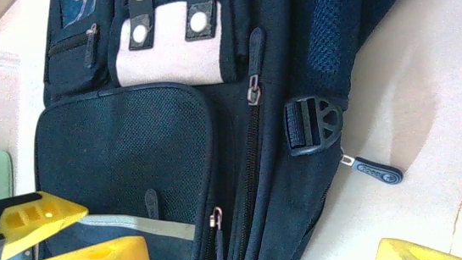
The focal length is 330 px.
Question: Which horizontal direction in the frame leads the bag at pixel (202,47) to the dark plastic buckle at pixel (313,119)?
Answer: Right.

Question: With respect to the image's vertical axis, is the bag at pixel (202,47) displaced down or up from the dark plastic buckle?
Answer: Up.

